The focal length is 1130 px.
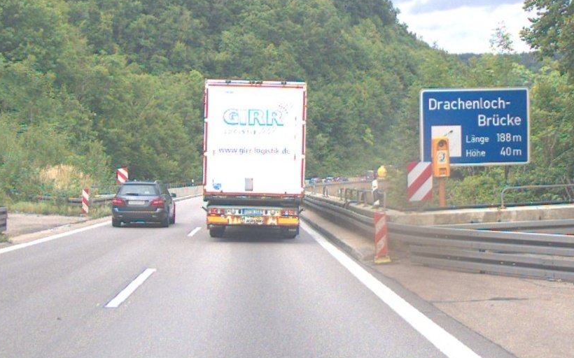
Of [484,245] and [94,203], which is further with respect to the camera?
[94,203]

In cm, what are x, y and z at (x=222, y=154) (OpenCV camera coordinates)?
(-159, -56, 2752)

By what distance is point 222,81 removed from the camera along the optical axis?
27584 mm

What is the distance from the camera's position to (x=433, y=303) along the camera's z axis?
14671 millimetres

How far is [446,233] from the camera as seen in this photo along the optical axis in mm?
20215

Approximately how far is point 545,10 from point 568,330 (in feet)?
46.0

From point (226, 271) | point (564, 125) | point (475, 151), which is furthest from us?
point (564, 125)

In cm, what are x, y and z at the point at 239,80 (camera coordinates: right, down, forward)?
(-115, -228, 2751)

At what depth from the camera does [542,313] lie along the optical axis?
13200 millimetres

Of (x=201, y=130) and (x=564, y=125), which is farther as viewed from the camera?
(x=564, y=125)

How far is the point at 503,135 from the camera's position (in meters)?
30.9

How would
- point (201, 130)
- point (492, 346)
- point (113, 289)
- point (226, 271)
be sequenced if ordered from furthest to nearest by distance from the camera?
point (201, 130) > point (226, 271) > point (113, 289) > point (492, 346)

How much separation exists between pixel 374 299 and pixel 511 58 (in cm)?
2780

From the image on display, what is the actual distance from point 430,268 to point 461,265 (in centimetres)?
56

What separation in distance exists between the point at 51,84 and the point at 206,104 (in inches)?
1988

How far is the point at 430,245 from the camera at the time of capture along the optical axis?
2051 cm

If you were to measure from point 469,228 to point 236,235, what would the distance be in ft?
40.1

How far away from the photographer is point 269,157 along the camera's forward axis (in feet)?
90.9

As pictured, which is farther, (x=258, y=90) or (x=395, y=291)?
(x=258, y=90)

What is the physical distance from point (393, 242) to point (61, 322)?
480 inches

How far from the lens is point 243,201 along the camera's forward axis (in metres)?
31.2

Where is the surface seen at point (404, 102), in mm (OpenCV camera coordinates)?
(4626, -2872, 44286)

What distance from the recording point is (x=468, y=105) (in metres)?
30.7
